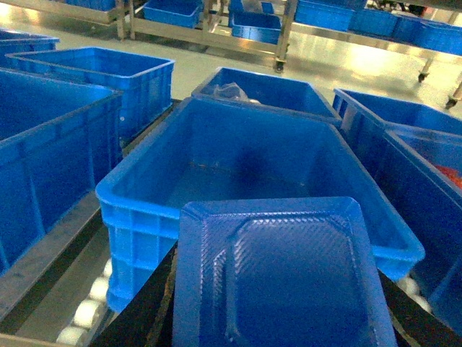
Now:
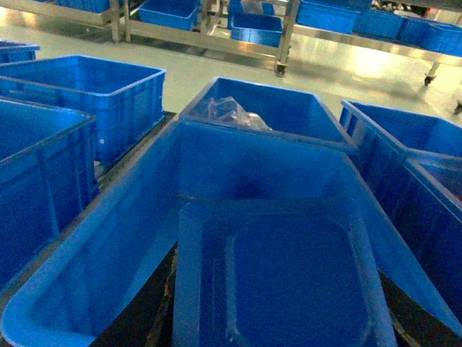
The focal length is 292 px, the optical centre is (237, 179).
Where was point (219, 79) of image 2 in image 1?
[222, 68]
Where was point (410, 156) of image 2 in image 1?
[388, 128]
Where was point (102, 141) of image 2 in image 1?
[122, 118]
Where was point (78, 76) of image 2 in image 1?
[94, 66]
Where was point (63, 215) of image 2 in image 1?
[98, 170]
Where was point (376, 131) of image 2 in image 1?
[362, 111]
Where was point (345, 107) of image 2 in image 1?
[337, 94]
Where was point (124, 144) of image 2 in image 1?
[140, 123]
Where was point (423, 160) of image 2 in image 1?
[400, 132]
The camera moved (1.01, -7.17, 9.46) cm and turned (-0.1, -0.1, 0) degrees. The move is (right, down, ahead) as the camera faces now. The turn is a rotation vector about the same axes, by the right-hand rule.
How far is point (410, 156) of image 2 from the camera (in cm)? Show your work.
In image 1: (388, 128)
Lens distortion: small
With the camera's turn undone = (388, 128) rotated by (0.1, 0.1, 0) degrees = (389, 127)
Disparity in y = 127 - 156 = -29 px
Pixels from centre = 127 - 179 = -52 px
Depth = (focal length · move down - pixels from centre · move ahead) / disparity = (292 · (-7.17) - (-52) · 9.46) / (-29) = (-2093.64 - (-491.92)) / (-29) = -1601.72 / (-29) = 55.2 cm
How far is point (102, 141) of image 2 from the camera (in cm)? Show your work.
In image 1: (122, 118)
Lens distortion: small
With the camera's turn undone = (122, 118) rotated by (0.1, 0.1, 0) degrees = (123, 118)
Disparity in y = 118 - 141 = -23 px
Pixels from centre = 118 - 179 = -61 px
Depth = (focal length · move down - pixels from centre · move ahead) / disparity = (292 · (-7.17) - (-61) · 9.46) / (-23) = (-2093.64 - (-577.06)) / (-23) = -1516.58 / (-23) = 65.9 cm
